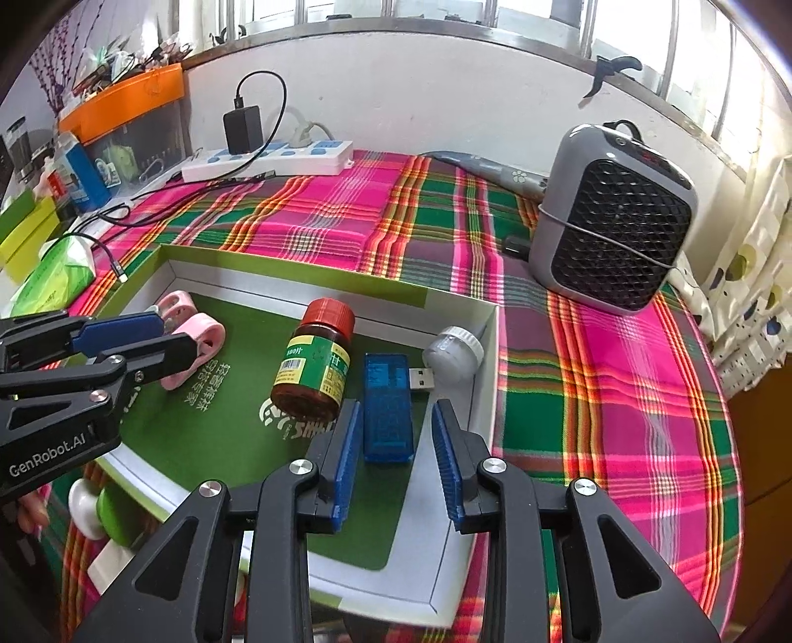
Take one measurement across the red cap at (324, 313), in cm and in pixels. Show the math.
True size ≈ 2.5 cm
Edges: (307, 308), (354, 324)
Apparent size = √((354 − 307)² + (324 − 308)²) = 50 px
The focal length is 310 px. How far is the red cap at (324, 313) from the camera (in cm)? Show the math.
Depth = focal length × true size / apparent size = 310 × 2.5 / 50 = 15.5 cm
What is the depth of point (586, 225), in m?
0.159
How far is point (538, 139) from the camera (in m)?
0.332
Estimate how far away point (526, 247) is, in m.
0.235
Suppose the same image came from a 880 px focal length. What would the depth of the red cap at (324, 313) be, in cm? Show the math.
Depth = focal length × true size / apparent size = 880 × 2.5 / 50 = 44.0 cm
